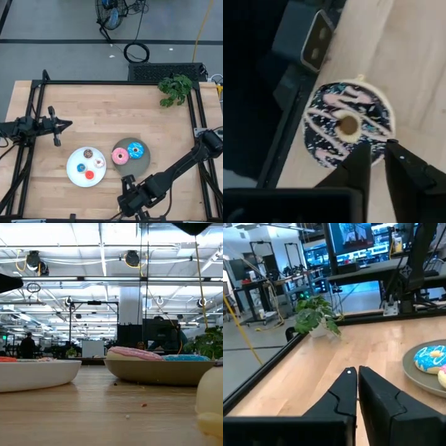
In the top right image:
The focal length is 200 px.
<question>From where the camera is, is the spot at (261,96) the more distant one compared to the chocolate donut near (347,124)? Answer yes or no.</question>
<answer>Yes.</answer>
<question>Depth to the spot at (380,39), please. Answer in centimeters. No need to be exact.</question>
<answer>19 centimeters.</answer>
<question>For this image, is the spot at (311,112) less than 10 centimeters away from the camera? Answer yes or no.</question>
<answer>No.</answer>
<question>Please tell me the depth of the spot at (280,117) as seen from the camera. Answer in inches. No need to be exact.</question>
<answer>8 inches.</answer>
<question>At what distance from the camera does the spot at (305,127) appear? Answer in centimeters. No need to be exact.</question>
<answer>17 centimeters.</answer>
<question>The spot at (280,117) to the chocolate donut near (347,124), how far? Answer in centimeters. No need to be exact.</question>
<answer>8 centimeters.</answer>
